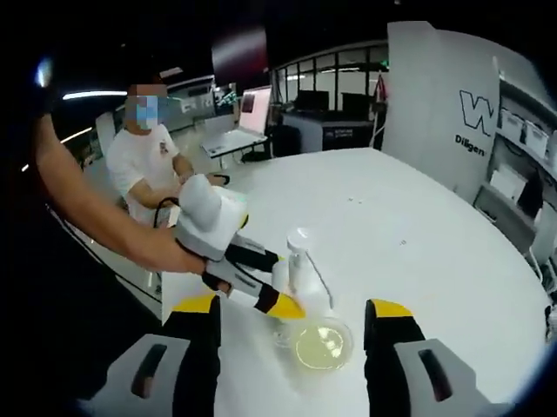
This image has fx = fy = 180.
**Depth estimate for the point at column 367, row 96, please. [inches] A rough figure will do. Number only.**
89

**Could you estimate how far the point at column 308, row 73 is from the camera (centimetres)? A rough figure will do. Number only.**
367

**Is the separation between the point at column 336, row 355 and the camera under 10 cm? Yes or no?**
No.

